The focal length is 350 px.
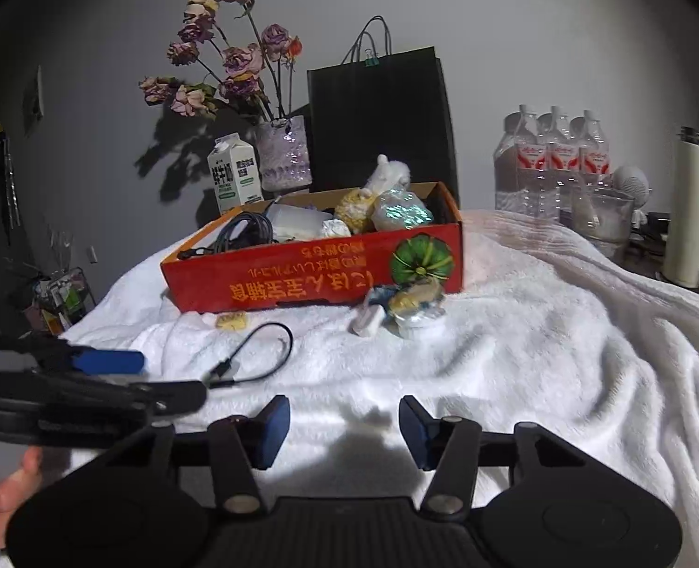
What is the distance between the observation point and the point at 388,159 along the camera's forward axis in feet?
1.881

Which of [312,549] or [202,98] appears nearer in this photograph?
[312,549]

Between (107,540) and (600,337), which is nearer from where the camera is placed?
(107,540)

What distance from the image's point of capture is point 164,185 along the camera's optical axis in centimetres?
96.3

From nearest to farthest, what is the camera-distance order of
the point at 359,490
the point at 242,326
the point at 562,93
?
the point at 359,490, the point at 242,326, the point at 562,93

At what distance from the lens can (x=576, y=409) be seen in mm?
164

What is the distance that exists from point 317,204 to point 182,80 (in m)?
0.676

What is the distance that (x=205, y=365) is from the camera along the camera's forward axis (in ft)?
0.879

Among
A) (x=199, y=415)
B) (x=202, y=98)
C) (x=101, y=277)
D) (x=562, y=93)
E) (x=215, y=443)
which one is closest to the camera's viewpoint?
(x=215, y=443)

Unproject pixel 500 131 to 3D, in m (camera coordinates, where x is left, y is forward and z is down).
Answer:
(-0.283, 0.568, -0.295)

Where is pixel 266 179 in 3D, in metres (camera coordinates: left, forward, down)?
(0.167, 0.673, -0.217)

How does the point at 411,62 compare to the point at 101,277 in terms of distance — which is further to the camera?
the point at 101,277

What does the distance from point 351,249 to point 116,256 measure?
1.366 m

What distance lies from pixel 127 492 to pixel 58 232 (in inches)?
83.48

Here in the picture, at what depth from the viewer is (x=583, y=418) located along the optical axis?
15.5 centimetres

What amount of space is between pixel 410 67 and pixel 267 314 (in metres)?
0.456

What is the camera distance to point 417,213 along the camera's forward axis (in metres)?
0.362

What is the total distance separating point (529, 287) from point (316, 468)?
0.814 ft

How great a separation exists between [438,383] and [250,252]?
8.58 inches

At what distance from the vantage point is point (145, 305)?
0.433 m

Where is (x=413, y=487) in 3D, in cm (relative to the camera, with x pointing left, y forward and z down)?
(-3.2, 14.6, 9.8)

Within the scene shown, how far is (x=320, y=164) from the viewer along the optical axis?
2.043 feet

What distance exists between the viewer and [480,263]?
1.206ft
